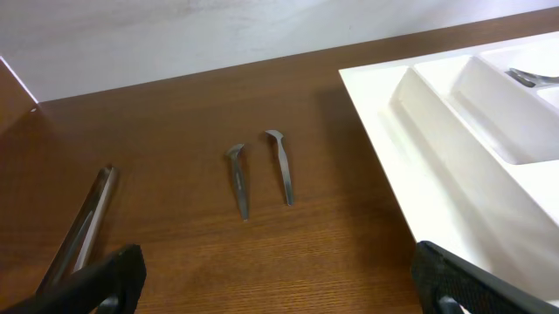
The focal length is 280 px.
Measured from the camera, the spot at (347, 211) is 28 centimetres away.
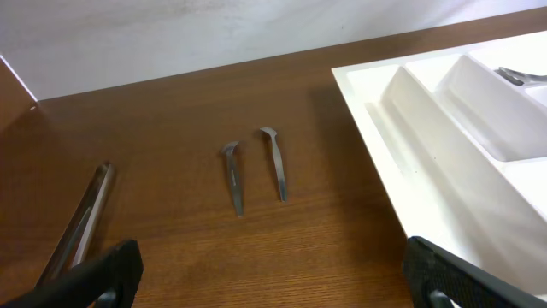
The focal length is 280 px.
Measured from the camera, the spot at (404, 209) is 21 centimetres away.
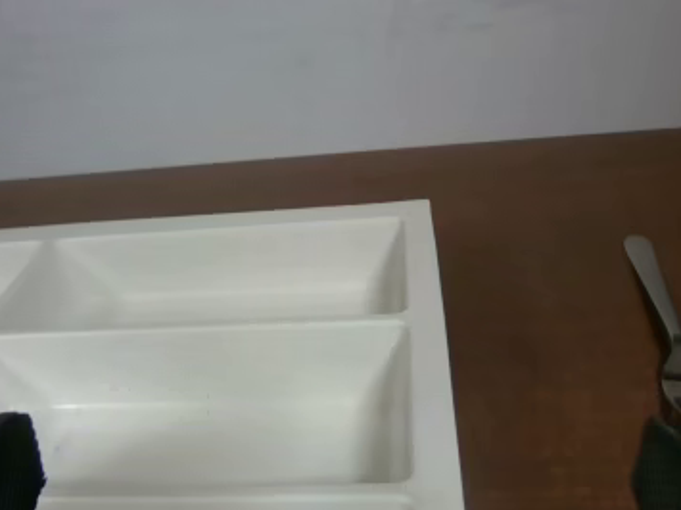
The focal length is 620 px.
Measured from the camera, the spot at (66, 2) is 56 centimetres away.
